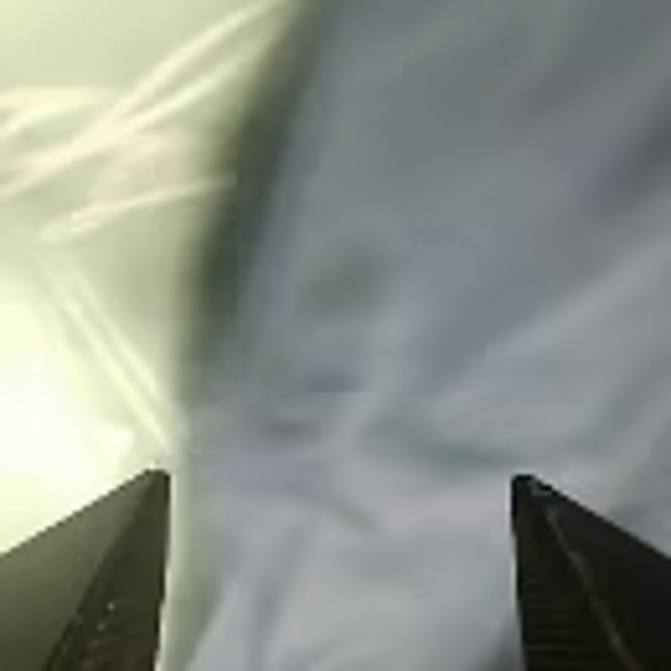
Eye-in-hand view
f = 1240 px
depth of the spot at pixel (x=33, y=116)
(Unit: cm) Return JSON. -> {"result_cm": 16.0}
How far is the spot at pixel (x=33, y=487) from where the picture was taken, in cm? Return JSON. -> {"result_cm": 21.1}
What distance separates the spot at pixel (x=632, y=49) from the spot at pixel (x=33, y=487), in cm? Return JSON. -> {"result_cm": 12.9}
